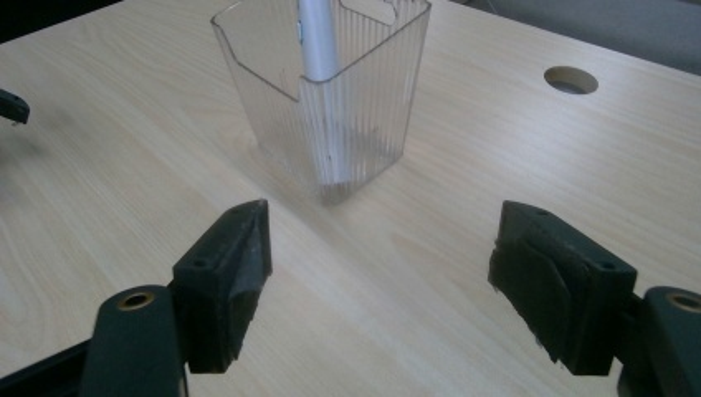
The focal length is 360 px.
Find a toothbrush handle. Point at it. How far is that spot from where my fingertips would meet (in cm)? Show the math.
Where the fingertips would meet: pixel (378, 219), depth ~ 11.2 cm
Toothbrush handle: pixel (319, 42), depth ~ 20.7 cm
Forward = object depth - fingertip depth = 20.7 - 11.2 = 9.5 cm
Right of the fingertips ~ -2.6 cm
Down from the fingertips ~ -9.6 cm
Distance = sqrt(forward**2 + right**2 + down**2) = sqrt(9.5**2 + (-2.6)**2 + (-9.6)**2) = 13.8 cm
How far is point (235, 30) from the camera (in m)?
0.235
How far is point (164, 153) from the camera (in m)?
0.300
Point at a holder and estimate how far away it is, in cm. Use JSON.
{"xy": [331, 106], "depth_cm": 18.8}
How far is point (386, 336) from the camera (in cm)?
20.4
